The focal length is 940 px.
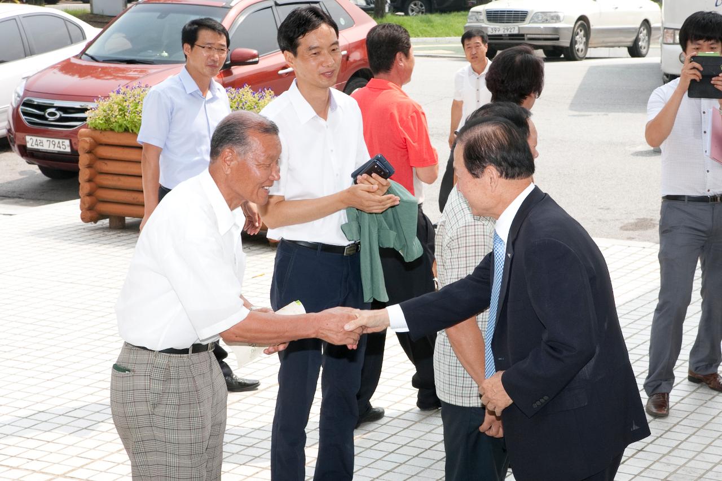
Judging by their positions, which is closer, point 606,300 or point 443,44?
point 606,300

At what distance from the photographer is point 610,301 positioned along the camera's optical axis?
3105mm

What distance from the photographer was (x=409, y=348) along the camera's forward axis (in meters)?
5.73

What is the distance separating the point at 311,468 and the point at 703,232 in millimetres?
2706

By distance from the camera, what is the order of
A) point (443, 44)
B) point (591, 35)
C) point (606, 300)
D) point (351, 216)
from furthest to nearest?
point (443, 44) > point (591, 35) > point (351, 216) > point (606, 300)

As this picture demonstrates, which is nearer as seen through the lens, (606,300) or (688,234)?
(606,300)

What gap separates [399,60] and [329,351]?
6.28 ft

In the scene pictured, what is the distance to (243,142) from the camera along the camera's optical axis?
3.49 m

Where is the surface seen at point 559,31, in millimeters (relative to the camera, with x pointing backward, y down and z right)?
(-21906, -4869, 4613)

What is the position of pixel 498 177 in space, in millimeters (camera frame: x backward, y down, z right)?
(-3150, -210, 460)

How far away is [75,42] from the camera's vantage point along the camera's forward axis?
14383mm

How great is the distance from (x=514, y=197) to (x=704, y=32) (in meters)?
3.00

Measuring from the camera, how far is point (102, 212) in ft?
32.3

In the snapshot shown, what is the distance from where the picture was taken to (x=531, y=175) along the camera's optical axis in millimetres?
3197

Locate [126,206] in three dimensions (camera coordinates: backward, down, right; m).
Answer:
(-9.74, -0.35, -2.43)

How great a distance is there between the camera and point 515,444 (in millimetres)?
3203

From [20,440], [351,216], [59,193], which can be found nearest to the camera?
[351,216]

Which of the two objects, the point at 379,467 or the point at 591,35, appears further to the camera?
the point at 591,35

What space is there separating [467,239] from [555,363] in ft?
3.12

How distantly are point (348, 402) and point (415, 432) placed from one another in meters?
1.07

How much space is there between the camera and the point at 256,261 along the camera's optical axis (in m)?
8.86

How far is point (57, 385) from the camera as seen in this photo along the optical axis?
6.12m

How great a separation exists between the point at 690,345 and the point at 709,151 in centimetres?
167
